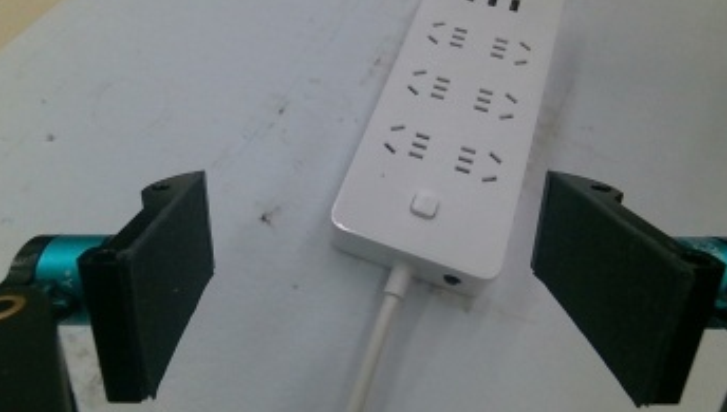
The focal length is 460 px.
How far away from the viewer does the spot at pixel (485, 110) sit in centimetres?
Answer:
~26.0 cm
Pick the nearer of the spot at pixel (263, 305) and the spot at pixel (580, 32).
Answer:
the spot at pixel (263, 305)
For this image, determine the depth of the spot at pixel (136, 290). In centimetres, please.
Answer:
~7.0 cm
